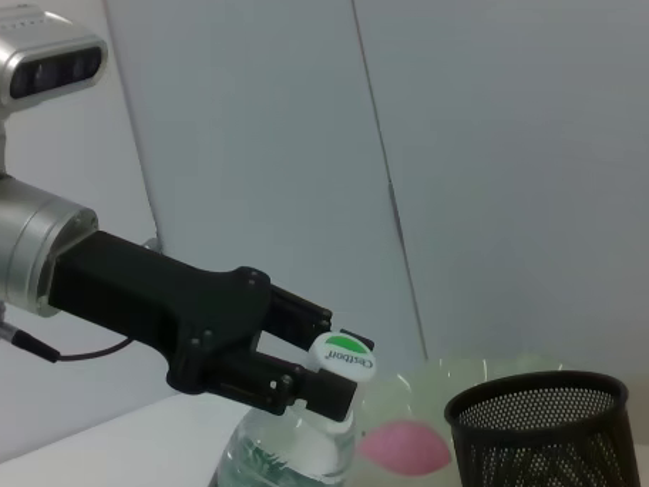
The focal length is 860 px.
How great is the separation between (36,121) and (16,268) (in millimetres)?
576

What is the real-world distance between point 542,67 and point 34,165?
572 millimetres

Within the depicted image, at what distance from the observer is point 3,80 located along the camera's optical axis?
1.185ft

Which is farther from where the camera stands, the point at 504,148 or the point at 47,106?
the point at 47,106

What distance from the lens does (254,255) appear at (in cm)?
87.3

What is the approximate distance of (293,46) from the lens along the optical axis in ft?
2.477

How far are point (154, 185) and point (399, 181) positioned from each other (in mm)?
390

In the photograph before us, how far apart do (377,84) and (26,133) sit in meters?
0.427

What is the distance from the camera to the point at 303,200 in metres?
0.792

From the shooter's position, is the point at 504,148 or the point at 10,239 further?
the point at 504,148

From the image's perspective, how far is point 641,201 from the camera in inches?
21.61

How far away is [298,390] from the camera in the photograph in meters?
0.393

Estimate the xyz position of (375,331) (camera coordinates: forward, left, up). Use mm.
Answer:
(759, -44, -77)

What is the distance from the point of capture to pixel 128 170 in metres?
0.991

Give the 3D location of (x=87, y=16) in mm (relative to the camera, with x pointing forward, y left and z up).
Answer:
(969, 267, 256)

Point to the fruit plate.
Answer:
(460, 380)

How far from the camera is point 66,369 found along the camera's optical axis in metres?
0.934

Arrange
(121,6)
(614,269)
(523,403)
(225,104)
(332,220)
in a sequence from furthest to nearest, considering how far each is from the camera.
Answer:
(121,6) → (225,104) → (332,220) → (614,269) → (523,403)
